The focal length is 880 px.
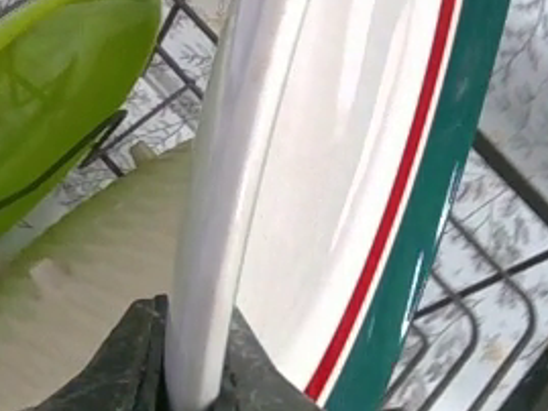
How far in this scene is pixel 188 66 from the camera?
44.8 centimetres

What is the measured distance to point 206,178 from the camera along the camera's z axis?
0.340ft

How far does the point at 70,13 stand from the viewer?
0.26 meters

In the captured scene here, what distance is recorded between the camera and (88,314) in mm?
254

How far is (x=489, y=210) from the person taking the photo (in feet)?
1.64

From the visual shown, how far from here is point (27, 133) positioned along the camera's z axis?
11.91 inches

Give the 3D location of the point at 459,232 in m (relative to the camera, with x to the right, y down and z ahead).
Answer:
(0.098, 0.015, 0.483)

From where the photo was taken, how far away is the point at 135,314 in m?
0.13

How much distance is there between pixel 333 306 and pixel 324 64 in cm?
6.8

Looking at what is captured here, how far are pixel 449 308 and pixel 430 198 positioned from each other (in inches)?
8.53

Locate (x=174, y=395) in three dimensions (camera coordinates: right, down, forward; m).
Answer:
(-0.012, 0.022, 0.101)

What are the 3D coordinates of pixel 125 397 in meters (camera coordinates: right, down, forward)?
(-0.017, 0.021, 0.095)

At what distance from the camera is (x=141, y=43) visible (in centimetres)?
33.3

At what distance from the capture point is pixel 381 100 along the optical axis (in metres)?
0.22
